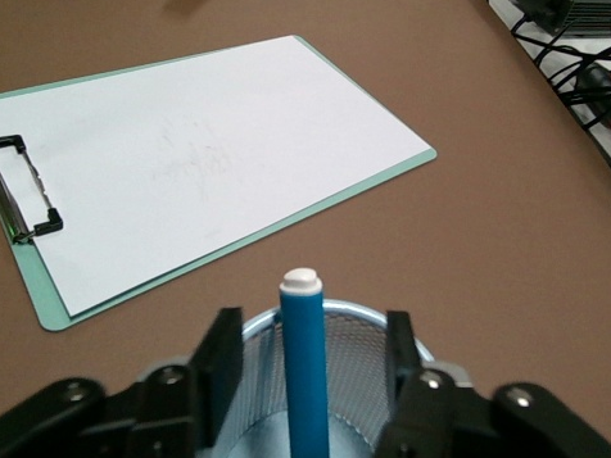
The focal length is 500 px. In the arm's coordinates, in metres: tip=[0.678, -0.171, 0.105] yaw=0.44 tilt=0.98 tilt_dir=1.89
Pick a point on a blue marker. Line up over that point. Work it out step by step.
Blue marker: at (306, 373)
Spot straight below the gripper: (316, 338)
Gap right in the picture ≈ -0.003 m
Gap up in the picture ≈ -0.011 m
Picture right, in the arm's axes = (cos(yaw), sin(yaw)) = (cos(0.44), sin(0.44)) = (0.905, 0.426)
Picture up, in the arm's axes = (-sin(yaw), cos(yaw)) = (-0.426, 0.905)
Move = gap right * picture right + gap up * picture up = -0.003 * (0.905, 0.426) + (-0.011) * (-0.426, 0.905) = (0.002, -0.011) m
Target = tip + move = (0.678, -0.171) + (0.002, -0.011) = (0.680, -0.182) m
Distance to move = sqrt(0.002^2 + (-0.011)^2) = 0.011 m
Lined up before moving (within 0.02 m)? 0.011 < 0.02, so yes
